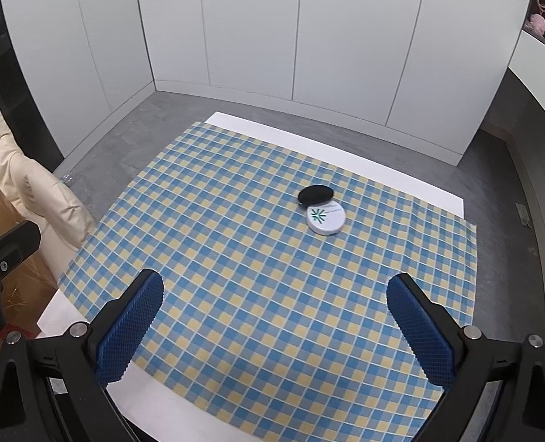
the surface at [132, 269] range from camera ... 0.336 m
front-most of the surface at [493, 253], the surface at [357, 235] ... the surface at [357, 235]
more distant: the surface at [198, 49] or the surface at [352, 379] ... the surface at [198, 49]
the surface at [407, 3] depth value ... 0.637 m
